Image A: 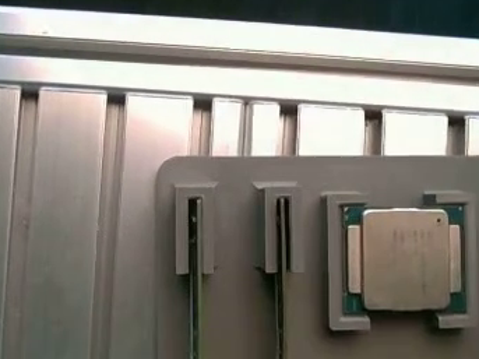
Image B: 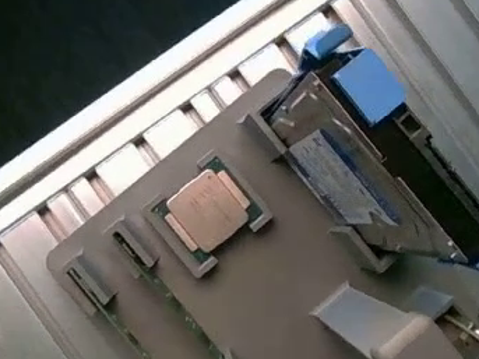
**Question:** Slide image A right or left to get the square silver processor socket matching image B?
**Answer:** Left.

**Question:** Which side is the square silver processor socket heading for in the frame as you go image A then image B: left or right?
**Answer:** Left.

